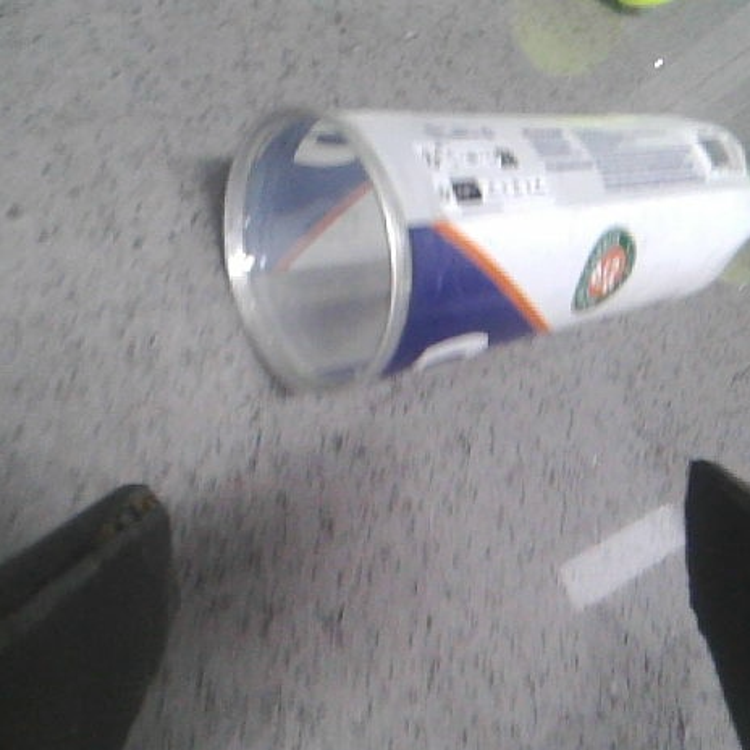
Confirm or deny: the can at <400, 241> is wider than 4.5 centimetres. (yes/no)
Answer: Yes
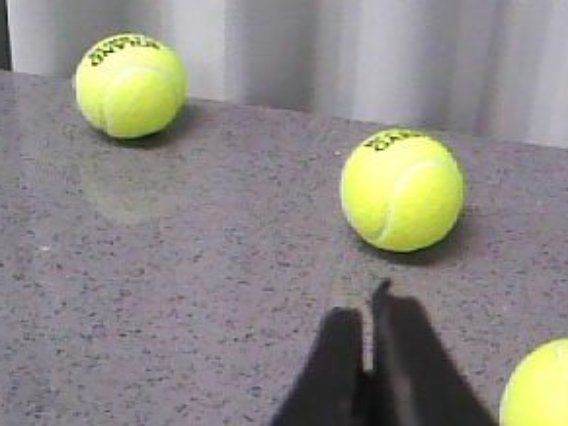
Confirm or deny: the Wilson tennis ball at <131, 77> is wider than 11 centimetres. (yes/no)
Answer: No
